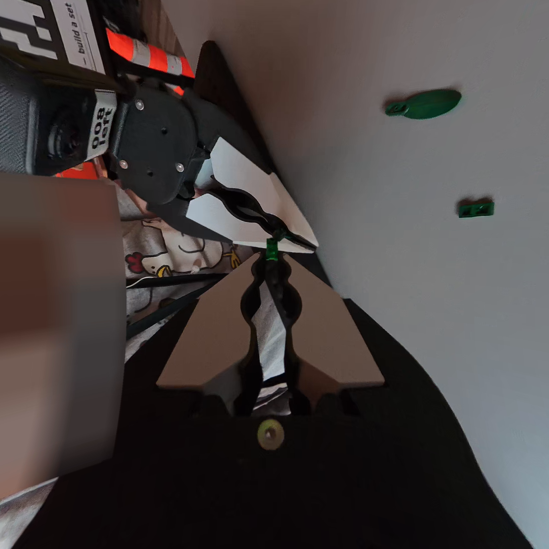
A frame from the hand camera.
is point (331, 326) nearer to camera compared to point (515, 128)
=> yep
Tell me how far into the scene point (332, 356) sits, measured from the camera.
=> 2.8 inches or so.
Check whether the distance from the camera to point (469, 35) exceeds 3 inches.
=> yep
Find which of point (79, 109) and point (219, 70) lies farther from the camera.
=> That's point (219, 70).
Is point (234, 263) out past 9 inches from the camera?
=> yep
